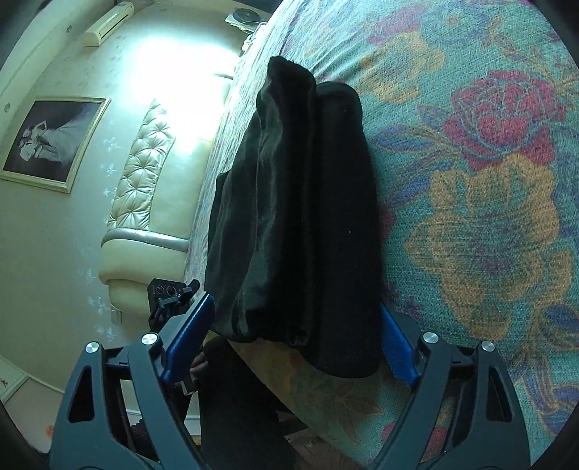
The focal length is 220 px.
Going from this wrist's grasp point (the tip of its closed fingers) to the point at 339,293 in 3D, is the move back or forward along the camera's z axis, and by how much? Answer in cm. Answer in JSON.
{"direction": "back", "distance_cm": 2.8}

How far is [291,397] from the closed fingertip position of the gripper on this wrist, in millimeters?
112

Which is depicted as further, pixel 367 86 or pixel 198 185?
pixel 198 185

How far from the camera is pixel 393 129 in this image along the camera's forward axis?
0.118 metres

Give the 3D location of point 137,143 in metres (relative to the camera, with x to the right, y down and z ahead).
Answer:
(-1.006, -0.601, 1.139)

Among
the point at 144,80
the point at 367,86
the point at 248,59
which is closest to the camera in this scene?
the point at 367,86

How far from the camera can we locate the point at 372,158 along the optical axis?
0.131 meters

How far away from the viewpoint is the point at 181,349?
74 millimetres

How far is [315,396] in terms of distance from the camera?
13.4 centimetres

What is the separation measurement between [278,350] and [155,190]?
4.088 feet

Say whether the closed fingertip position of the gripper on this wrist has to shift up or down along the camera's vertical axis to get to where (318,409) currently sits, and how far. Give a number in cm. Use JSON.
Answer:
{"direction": "down", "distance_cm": 9.3}

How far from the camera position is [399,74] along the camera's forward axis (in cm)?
11.3

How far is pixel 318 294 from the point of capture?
0.108 metres

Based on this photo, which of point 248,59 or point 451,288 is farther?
point 248,59

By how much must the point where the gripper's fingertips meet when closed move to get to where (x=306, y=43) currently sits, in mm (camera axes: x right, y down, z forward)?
(29, -366, 150)

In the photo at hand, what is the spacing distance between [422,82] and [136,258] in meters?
1.271

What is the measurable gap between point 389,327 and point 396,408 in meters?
0.051

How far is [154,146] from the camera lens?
3.783 ft

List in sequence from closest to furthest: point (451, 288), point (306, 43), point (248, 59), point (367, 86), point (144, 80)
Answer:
point (451, 288) → point (367, 86) → point (306, 43) → point (248, 59) → point (144, 80)

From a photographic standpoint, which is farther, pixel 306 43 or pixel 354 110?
pixel 306 43

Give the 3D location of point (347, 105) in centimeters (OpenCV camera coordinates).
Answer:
(3.5, -7.7, 11.4)

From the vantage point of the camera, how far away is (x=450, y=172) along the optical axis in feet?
0.271

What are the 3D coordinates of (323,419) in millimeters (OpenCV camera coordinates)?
(25, 135, 119)

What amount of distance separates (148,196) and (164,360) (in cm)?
130.6

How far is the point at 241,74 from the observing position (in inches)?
40.23

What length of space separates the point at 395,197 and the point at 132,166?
149.4cm

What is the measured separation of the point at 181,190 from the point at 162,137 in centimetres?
42.7
